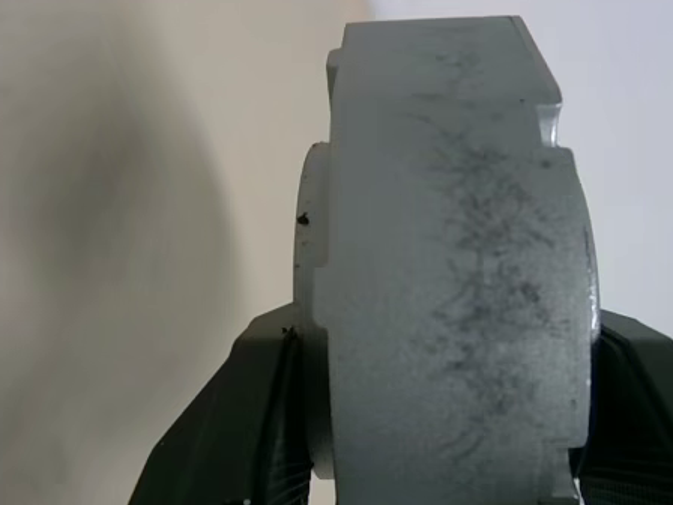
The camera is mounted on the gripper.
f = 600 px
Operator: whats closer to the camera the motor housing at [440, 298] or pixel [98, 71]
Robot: motor housing at [440, 298]
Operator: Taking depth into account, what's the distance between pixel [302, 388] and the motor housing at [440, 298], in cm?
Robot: 2.3
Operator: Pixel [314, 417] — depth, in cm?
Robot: 7.8
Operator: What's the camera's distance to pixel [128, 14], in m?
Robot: 0.182
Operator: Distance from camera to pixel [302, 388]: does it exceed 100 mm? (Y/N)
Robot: N
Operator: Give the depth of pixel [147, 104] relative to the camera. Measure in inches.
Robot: 7.2
